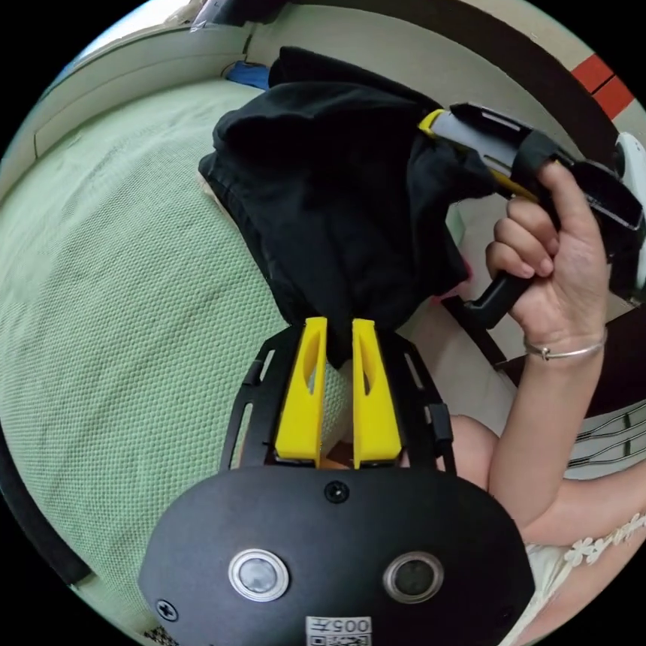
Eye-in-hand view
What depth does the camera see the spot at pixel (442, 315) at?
129.7 centimetres.

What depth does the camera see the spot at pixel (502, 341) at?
114.7 centimetres.

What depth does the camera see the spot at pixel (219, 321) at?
24.7 centimetres.

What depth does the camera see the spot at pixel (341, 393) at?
27.1 centimetres.

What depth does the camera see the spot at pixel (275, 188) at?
20.7 centimetres.

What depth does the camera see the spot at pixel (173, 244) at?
25.7 centimetres.

